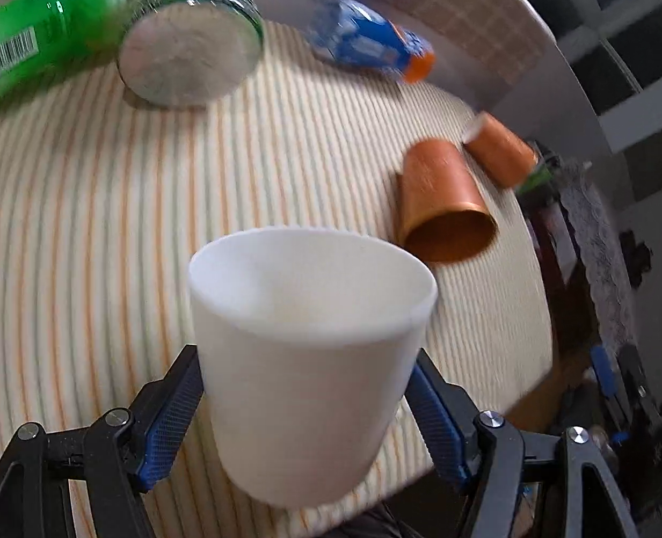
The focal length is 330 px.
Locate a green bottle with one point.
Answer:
(31,39)

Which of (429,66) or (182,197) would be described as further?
(429,66)

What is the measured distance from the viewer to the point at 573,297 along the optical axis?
3.486 feet

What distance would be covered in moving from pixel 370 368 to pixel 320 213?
0.475ft

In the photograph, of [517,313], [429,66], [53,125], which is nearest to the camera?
[53,125]

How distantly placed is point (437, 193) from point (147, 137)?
0.599 feet

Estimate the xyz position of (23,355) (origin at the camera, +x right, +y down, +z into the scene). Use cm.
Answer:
(-13.4, 3.9, 9.5)

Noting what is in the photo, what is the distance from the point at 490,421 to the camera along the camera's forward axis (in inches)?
2.92

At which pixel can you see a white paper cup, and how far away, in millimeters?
(305, 356), 72 millimeters

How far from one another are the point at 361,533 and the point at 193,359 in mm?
347

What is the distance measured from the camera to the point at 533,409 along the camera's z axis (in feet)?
2.507

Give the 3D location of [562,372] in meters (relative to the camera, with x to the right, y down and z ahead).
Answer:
(0.858, 0.373, 0.955)

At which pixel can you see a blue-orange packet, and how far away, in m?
(369, 42), 0.245 m

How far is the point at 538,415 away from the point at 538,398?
0.167 ft

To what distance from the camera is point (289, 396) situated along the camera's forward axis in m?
0.078

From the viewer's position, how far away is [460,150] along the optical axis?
1.192 feet

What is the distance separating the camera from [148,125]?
0.160 meters

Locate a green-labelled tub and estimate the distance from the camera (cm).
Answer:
(192,29), 11.9 cm

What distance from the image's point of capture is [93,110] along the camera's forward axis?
0.141 meters

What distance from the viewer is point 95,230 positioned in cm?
13.0

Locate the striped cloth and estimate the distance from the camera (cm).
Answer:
(31, 248), 10.8 cm
